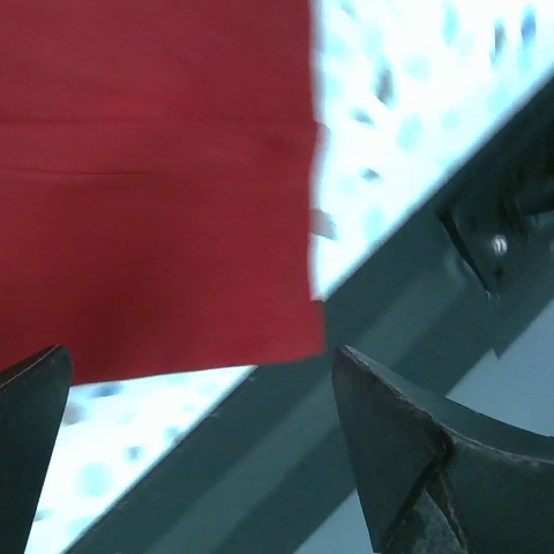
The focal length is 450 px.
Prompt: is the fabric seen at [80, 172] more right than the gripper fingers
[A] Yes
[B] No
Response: B

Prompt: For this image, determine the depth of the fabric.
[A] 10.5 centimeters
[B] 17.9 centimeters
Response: B

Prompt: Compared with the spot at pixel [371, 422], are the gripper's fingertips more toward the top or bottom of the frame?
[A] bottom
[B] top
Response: B

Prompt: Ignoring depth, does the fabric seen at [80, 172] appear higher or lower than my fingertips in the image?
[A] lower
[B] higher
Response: B

